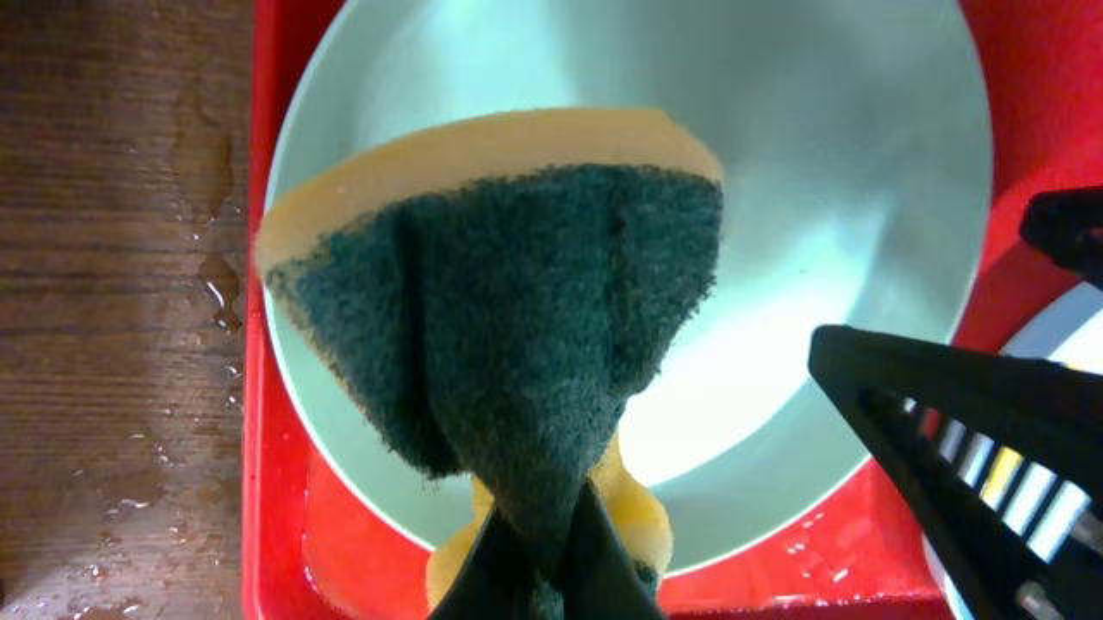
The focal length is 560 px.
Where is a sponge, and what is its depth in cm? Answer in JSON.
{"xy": [488, 260], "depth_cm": 6.4}
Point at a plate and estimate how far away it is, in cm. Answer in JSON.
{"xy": [824, 88], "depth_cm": 15.3}
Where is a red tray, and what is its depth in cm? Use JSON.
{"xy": [331, 567], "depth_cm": 16.9}
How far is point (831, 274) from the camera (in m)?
0.174
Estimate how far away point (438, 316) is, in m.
0.067
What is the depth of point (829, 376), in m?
0.139
